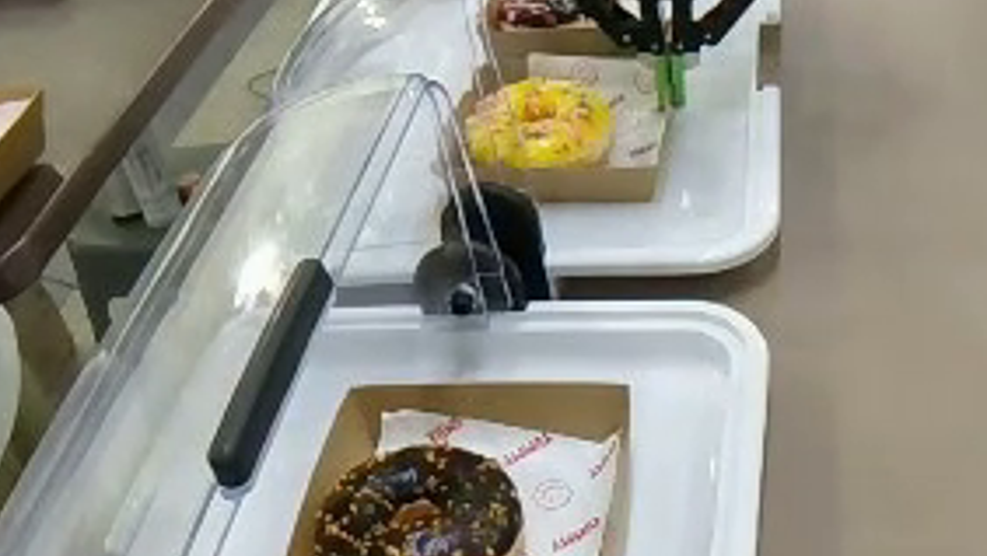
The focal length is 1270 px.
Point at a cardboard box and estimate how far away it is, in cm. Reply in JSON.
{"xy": [572, 407], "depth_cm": 60.3}
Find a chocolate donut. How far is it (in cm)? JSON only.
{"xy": [425, 526], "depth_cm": 55.3}
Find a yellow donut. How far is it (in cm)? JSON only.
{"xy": [540, 124], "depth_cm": 76.5}
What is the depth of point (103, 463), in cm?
39.8
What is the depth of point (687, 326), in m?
0.630
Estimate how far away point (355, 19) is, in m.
0.597
